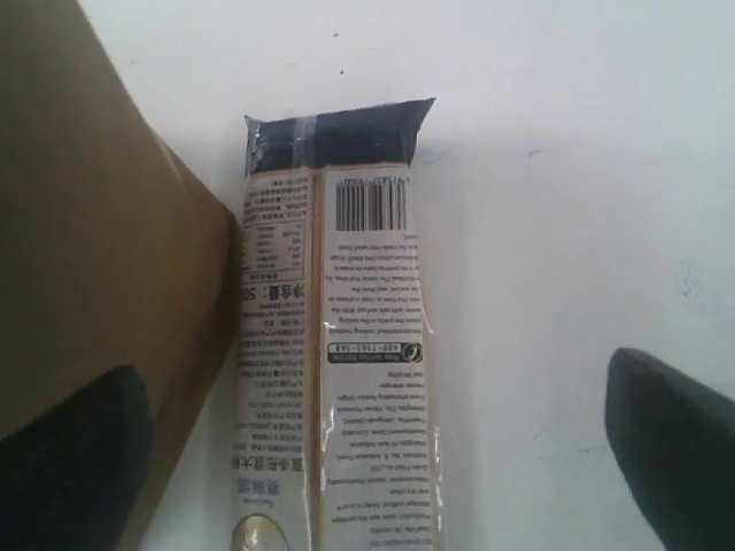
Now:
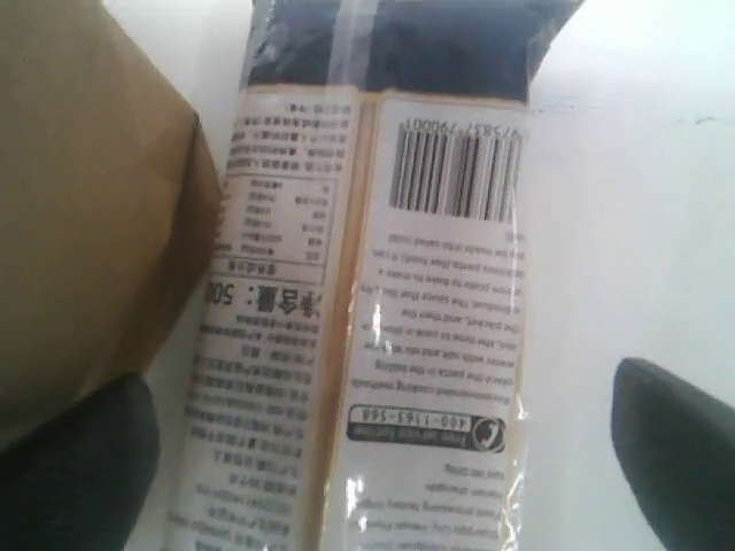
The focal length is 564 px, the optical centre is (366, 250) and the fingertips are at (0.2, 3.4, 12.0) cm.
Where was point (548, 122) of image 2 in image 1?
[438, 168]
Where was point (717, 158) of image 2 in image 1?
[545, 174]
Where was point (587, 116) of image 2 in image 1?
[463, 160]
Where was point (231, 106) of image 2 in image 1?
[241, 187]
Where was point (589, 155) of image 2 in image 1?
[466, 183]
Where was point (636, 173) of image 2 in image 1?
[497, 191]
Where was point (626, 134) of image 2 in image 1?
[487, 168]
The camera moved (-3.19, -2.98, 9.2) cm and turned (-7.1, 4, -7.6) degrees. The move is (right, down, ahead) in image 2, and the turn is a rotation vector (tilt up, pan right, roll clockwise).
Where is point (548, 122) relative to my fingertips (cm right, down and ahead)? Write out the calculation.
In image 1: (438, 168)
Lens distortion: small
Corrected for the turn = (438, 168) rotated by (7.1, -4, 7.6) degrees = (415, 104)
Shift in x = 415 - 548 = -133 px
Pixels from centre = 415 - 366 = 49 px
Depth = (focal length · move right - pixels from centre · move ahead) / shift = (564 · (-3.19) - 49 · 9.2) / (-133) = (-1799.16 - 450.8) / (-133) = -2249.96 / (-133) = 16.9 cm
Right of the camera = (x - centre x) · depth / focal length = (548 - 366) · 16.9 / 564 = 5.5 cm
Down from the camera = (y - centre y) · depth / focal length = (122 - 250) · 16.9 / 564 = -3.8 cm
Offset = (right, down, depth) - fingertips = (5.5, -3.8, 16.9) - (0.2, 3.4, 12.0) = (5.3, -7.2, 4.9) cm
Between the fingers? no
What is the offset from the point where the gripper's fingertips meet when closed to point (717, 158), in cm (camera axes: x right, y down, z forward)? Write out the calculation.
In image 1: (545, 174)
Lens distortion: small
Corrected for the turn = (545, 174) rotated by (7.1, -4, 7.6) degrees = (519, 126)
Shift in x = 519 - 717 = -198 px
Pixels from centre = 519 - 366 = 153 px
Depth = (focal length · move right - pixels from centre · move ahead) / shift = (564 · (-3.19) - 153 · 9.2) / (-198) = (-1799.16 - 1407.6) / (-198) = -3206.76 / (-198) = 16.2 cm
Right of the camera ≈ 9.9 cm
Down from the camera ≈ -2.6 cm
Offset = (right, down, depth) - fingertips = (9.9, -2.6, 16.2) - (0.2, 3.4, 12.0) = (9.7, -6.0, 4.2) cm
Between the fingers? no
